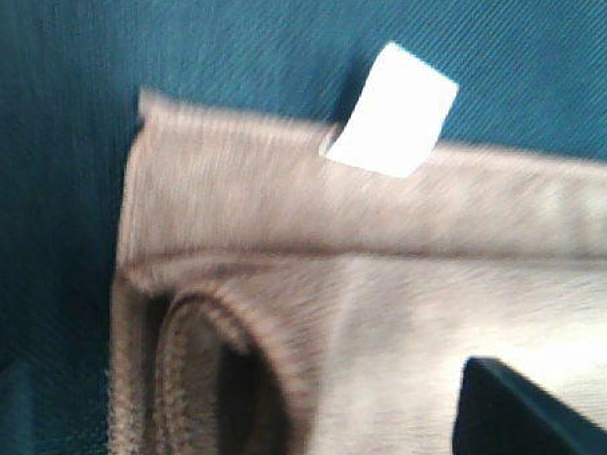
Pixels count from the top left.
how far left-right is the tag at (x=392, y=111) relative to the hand 4 centimetres to the right
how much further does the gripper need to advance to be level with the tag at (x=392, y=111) ~9 centimetres
